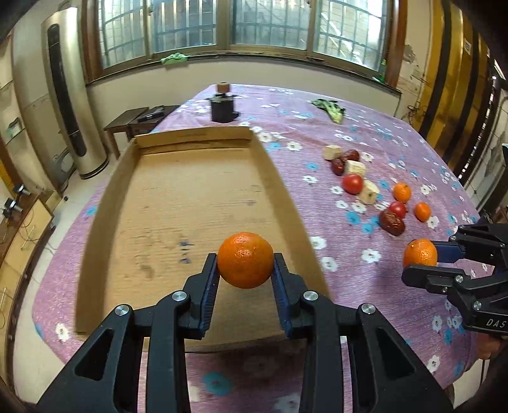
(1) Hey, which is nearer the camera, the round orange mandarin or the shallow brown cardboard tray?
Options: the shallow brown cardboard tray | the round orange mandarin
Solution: the round orange mandarin
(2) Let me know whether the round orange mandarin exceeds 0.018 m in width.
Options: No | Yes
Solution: Yes
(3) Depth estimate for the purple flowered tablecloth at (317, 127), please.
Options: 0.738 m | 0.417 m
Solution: 0.417 m
